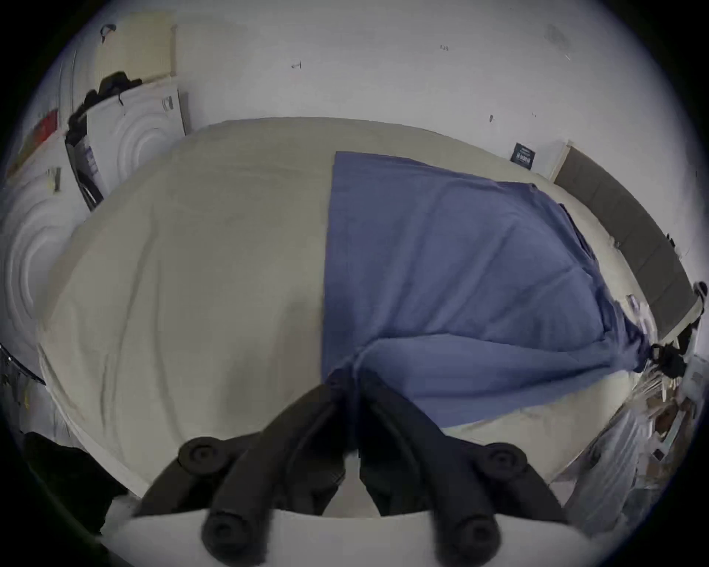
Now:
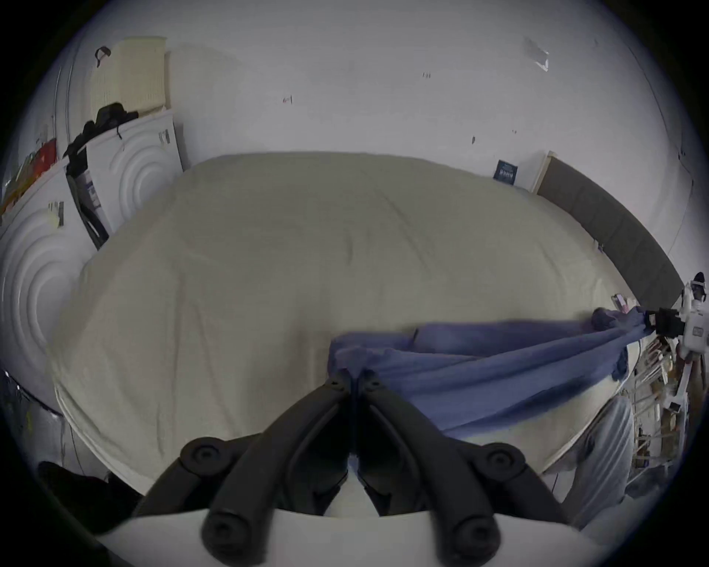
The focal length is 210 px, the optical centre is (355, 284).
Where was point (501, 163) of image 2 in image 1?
[518, 146]
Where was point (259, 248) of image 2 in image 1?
[239, 193]
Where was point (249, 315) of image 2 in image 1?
[210, 259]
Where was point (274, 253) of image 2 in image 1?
[254, 197]
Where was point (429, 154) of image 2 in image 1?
[444, 129]
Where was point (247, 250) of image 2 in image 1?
[226, 195]
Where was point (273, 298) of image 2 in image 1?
[241, 241]
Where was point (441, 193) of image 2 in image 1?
[454, 160]
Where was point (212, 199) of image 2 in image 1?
[205, 155]
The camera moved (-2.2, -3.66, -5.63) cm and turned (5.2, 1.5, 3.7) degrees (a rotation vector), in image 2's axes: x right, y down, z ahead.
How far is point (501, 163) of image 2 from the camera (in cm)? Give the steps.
Match in image 1: (518, 146)
Lens distortion: too large to triangulate
Depth: about 92.7 cm
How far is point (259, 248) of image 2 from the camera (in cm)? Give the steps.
Match in image 1: (239, 193)
Lens distortion: too large to triangulate
Depth: about 30.8 cm
